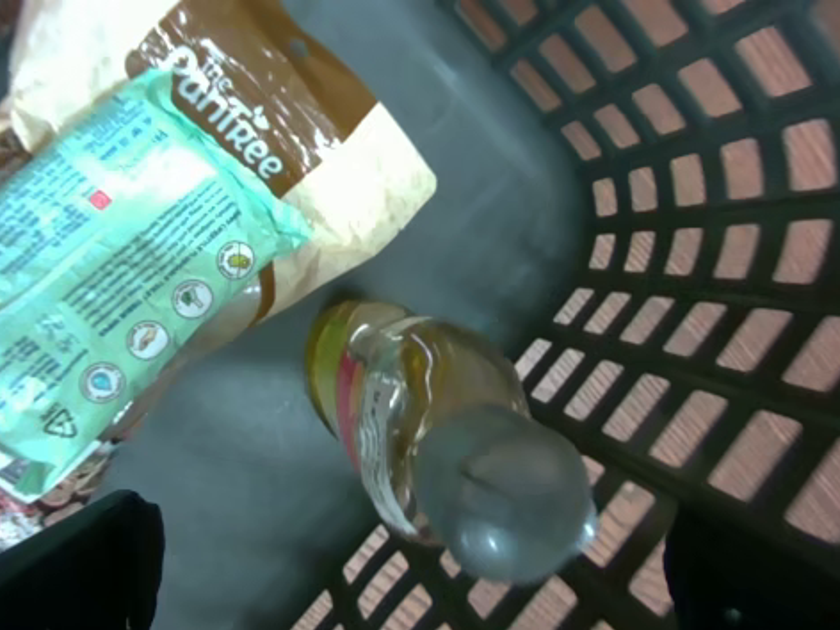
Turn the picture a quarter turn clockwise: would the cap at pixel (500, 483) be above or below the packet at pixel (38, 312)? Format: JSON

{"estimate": "below"}

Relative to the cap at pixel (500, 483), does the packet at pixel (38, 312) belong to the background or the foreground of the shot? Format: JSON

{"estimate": "the background"}

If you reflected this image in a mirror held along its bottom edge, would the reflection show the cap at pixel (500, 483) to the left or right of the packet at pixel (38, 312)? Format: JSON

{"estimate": "right"}

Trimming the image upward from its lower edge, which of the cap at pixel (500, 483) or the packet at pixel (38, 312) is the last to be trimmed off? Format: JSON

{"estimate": "the packet"}

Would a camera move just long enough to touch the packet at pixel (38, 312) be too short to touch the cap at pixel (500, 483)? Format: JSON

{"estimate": "no"}

